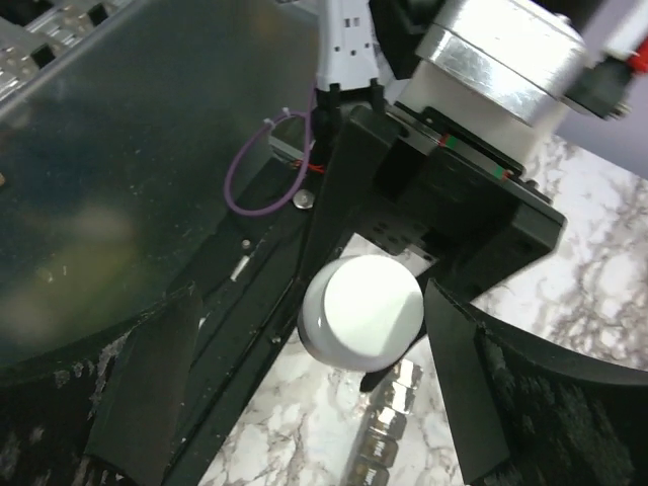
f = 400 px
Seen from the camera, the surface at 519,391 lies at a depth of 7.4 centimetres.
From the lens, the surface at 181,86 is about 61.5 centimetres away.
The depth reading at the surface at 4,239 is 49.3 centimetres.
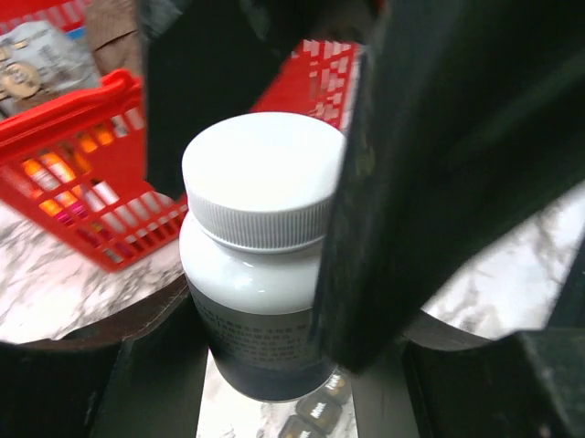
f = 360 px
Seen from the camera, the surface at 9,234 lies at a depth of 50.7 centimetres.
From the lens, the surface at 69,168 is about 31.0 centimetres away.
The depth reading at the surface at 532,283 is 41.0 centimetres.
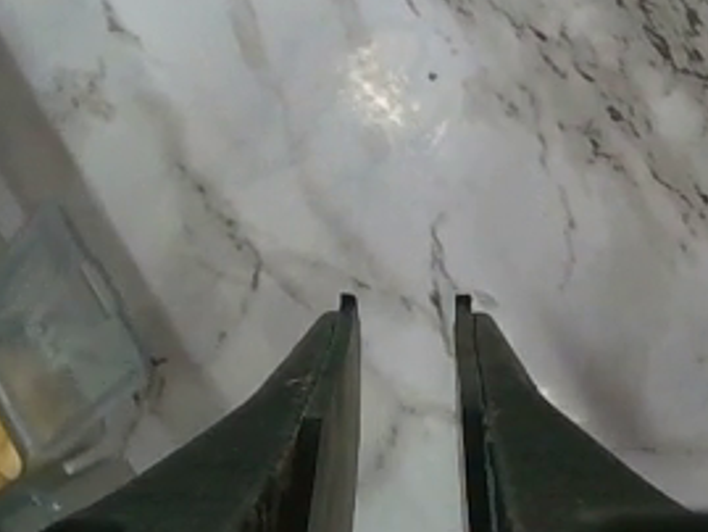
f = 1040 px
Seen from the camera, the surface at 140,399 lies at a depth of 23.0 centimetres.
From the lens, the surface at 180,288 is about 22.1 centimetres away.
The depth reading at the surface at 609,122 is 18.2 centimetres.
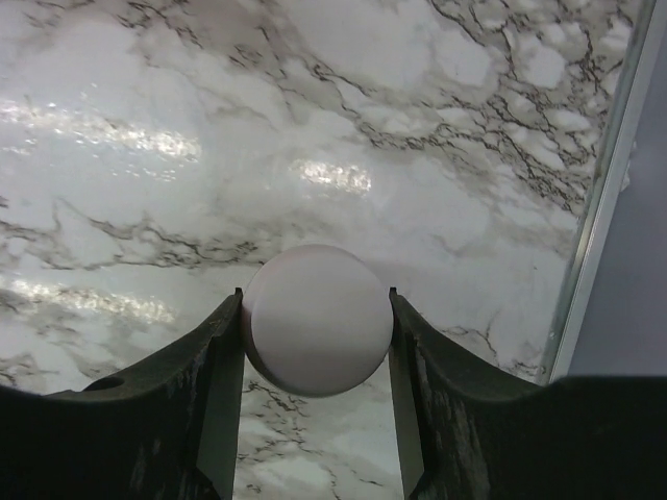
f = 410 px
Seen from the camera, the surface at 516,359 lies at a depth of 23.3 centimetres.
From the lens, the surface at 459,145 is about 21.7 centimetres away.
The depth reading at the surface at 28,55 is 19.2 centimetres.
